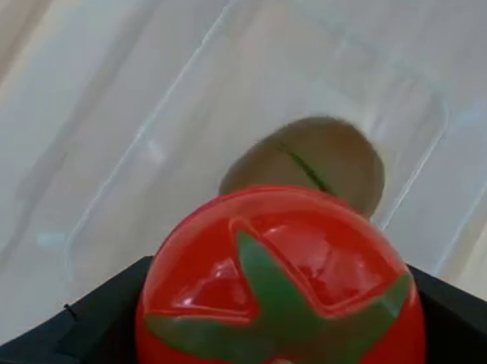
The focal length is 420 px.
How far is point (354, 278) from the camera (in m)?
0.07
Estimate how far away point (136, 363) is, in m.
0.08
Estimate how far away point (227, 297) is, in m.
0.07
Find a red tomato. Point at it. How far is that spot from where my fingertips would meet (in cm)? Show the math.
Where the fingertips would meet: at (265, 271), depth ≈ 10.9 cm
Red tomato: at (280, 310), depth ≈ 6.7 cm
Forward = object depth - fingertip depth = 6.7 - 10.9 = -4.2 cm
Right of the fingertips ≈ -0.2 cm
Down from the fingertips ≈ -0.1 cm
Distance = sqrt(forward^2 + right^2 + down^2) = sqrt((-4.2)^2 + (-0.2)^2 + (-0.1)^2) = 4.2 cm
